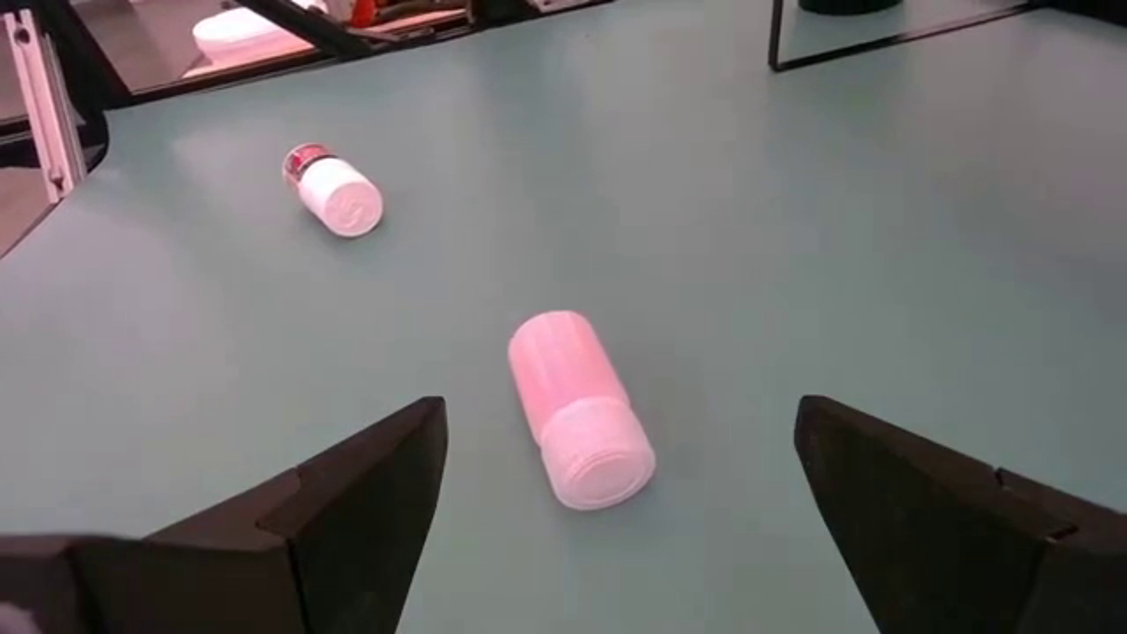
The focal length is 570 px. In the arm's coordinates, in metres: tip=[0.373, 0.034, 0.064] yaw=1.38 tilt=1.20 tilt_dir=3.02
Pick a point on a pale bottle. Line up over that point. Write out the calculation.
Pale bottle: at (578, 409)
Going straight down, the gripper lands at: (653, 586)
Error right in the picture ≈ -0.015 m
Error up in the picture ≈ 0.041 m
Picture right, in the arm's axes = (cos(yaw), sin(yaw)) = (cos(1.38), sin(1.38)) = (0.190, 0.982)
Picture up, in the arm's axes = (-sin(yaw), cos(yaw)) = (-0.982, 0.190)
Move = error right · picture right + error up · picture up = -0.015 · (0.190, 0.982) + 0.041 · (-0.982, 0.190) = (-0.043, -0.007) m
New position = tip + move = (0.373, 0.034) + (-0.043, -0.007) = (0.330, 0.027) m
Distance to move = √((-0.043)² + (-0.007)²) = 0.044 m
Lined up before moving (within 0.02 m)? 0.044 ≥ 0.02, so no
